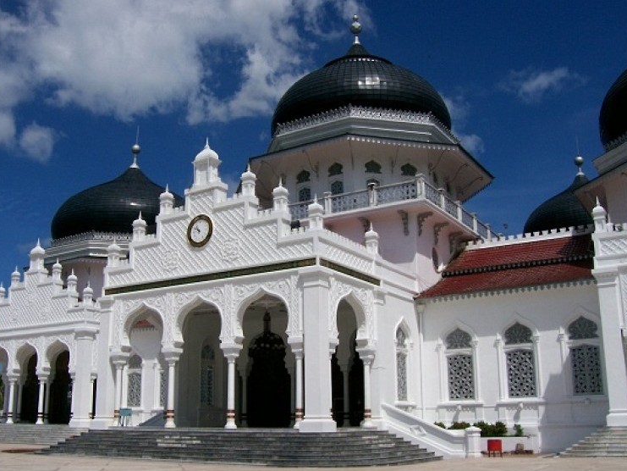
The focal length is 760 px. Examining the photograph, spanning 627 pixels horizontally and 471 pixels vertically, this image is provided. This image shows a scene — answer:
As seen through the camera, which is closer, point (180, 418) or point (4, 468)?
point (4, 468)

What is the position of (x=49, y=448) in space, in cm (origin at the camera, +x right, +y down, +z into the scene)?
(-617, 497, 1777)

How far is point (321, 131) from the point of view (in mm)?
23771

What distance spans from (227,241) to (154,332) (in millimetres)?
7288

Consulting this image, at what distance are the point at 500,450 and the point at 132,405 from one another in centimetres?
1209

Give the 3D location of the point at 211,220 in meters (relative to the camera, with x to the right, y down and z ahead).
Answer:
(-2.47, -0.36, 18.36)

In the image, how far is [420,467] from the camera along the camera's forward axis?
14.2 m

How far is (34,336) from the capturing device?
25399 millimetres

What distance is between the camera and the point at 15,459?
50.7ft

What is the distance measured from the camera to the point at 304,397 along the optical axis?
1648cm

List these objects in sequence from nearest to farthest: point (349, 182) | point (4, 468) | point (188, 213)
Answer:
point (4, 468)
point (188, 213)
point (349, 182)

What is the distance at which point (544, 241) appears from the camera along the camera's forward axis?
70.0 ft

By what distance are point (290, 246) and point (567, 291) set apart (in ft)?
22.4

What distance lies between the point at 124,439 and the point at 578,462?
31.7 ft

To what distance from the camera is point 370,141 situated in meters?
22.6

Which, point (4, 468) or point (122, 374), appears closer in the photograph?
point (4, 468)

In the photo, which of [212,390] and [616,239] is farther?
[212,390]

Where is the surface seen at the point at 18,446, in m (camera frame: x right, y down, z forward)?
(-8.37, 5.99, 21.55)

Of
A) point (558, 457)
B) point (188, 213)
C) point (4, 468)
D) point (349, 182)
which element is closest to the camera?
point (4, 468)

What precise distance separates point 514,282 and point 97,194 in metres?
19.3

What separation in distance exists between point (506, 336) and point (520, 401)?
1596 millimetres

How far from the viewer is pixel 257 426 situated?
20.2 metres

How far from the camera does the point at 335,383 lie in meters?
19.5
